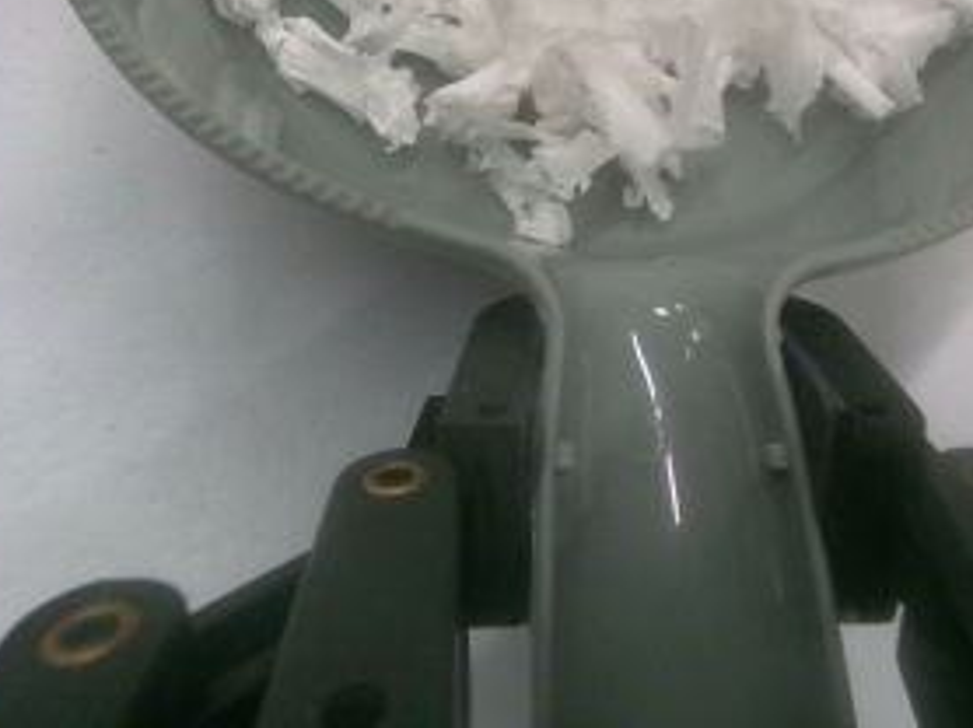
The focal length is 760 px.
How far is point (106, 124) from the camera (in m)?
0.154
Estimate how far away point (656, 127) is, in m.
0.124
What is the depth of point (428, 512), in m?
0.065
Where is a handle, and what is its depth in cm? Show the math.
Pixel: (684, 603)
Edge pixels: (540, 495), (806, 495)
Size in the image = 806 − 540 = 266 px
True size ≈ 2.7 cm
Depth = focal length × true size / size in the image = 760 × 2.7 / 266 = 7.7 cm
